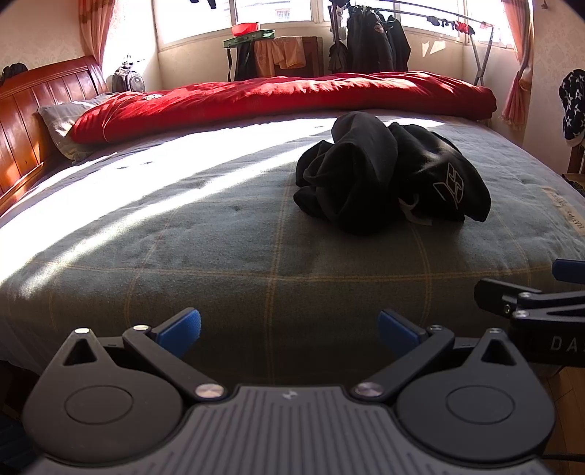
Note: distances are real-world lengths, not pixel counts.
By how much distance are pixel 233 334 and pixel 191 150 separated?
0.530m

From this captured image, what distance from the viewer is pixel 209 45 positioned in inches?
78.29

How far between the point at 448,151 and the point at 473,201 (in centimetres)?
6.8

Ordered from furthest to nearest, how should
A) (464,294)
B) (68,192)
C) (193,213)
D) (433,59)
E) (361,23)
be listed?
1. (433,59)
2. (361,23)
3. (68,192)
4. (193,213)
5. (464,294)

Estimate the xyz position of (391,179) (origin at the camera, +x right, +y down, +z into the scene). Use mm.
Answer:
(109, -71, 269)

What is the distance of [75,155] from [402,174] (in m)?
1.243

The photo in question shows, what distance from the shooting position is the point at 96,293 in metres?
0.264

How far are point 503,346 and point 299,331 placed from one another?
19.3 centimetres

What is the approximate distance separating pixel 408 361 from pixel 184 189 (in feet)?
1.477

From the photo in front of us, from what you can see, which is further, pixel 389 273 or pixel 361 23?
pixel 361 23

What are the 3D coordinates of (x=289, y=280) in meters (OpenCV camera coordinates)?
(0.001, 0.032, 0.264)

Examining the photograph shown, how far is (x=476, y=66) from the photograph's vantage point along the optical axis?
171.3 centimetres

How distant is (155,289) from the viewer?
26.3cm

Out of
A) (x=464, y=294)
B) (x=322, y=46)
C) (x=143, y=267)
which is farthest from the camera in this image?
(x=322, y=46)

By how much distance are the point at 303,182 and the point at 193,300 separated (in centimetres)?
23.2

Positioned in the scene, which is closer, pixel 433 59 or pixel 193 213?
pixel 193 213

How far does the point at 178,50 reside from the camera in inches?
78.90

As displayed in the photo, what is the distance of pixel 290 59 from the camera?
1.618 m

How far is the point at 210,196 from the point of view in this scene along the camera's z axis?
406mm

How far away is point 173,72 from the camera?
84.13 inches

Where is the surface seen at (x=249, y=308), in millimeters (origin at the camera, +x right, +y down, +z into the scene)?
(-37, 58, 250)

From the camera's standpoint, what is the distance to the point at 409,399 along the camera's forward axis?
0.053 m

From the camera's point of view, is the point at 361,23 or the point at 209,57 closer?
the point at 361,23
